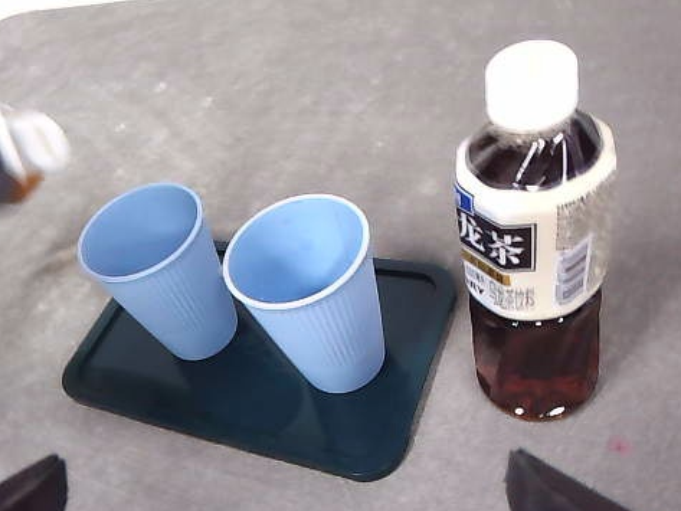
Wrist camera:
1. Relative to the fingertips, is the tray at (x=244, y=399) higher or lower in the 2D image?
Higher.
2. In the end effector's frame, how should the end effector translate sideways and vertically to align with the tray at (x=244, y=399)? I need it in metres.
0.029 left, 0.135 down
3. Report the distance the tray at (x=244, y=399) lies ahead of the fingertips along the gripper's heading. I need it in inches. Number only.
11.0
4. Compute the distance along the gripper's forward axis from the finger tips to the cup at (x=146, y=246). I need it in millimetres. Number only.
330
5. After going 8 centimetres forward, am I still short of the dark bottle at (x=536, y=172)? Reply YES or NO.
YES.
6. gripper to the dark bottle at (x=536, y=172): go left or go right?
right
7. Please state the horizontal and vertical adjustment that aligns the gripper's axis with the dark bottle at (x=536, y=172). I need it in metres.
0.092 right, 0.035 up
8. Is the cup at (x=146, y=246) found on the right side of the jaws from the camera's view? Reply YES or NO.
NO.
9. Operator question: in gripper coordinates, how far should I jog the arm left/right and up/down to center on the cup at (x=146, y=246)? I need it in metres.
0.097 left, 0.044 down
